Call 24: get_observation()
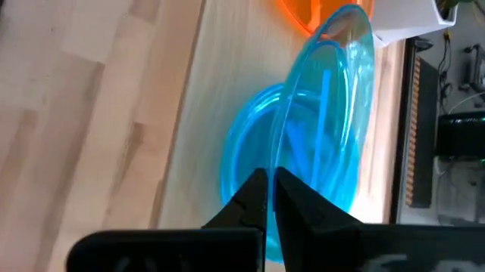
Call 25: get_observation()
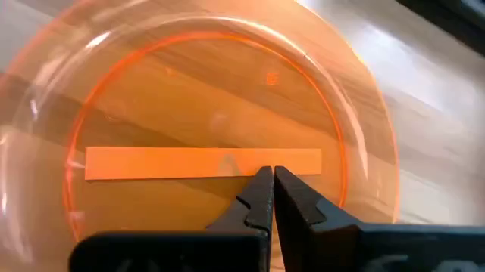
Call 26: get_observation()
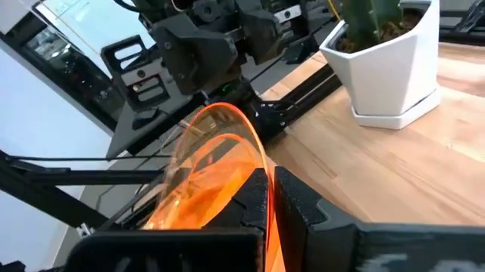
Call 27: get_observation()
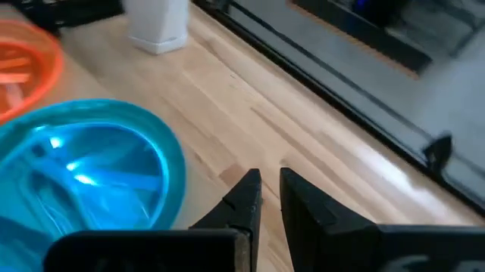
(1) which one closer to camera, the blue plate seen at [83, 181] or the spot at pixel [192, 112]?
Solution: blue plate seen at [83, 181]
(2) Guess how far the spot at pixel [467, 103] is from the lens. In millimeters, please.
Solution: 2081
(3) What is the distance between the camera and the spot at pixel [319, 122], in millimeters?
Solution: 470
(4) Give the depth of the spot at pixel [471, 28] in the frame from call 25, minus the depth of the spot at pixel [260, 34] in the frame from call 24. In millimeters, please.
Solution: -72
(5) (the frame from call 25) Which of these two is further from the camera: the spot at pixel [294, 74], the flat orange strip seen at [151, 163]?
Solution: spot at pixel [294, 74]
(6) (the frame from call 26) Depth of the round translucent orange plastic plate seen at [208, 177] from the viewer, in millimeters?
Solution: 192
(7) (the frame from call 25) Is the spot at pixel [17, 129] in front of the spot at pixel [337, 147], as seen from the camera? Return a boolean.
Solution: true
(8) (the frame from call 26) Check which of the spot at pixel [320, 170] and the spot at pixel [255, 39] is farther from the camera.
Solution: spot at pixel [320, 170]
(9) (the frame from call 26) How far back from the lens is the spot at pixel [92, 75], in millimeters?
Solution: 2829
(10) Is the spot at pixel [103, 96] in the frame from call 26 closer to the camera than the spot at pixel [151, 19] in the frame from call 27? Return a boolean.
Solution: false
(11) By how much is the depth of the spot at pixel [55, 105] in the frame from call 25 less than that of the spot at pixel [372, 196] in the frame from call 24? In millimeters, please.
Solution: 472
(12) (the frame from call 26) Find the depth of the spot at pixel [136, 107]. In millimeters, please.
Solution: 201
